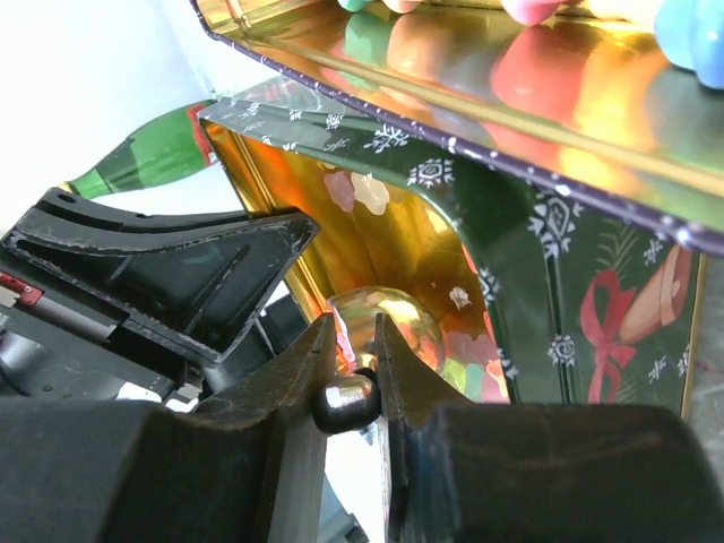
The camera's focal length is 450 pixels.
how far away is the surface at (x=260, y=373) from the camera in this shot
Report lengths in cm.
I'd estimate 9.3 cm.
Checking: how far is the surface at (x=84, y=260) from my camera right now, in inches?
Around 7.2 in.
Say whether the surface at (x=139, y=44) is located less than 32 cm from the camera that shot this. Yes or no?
no
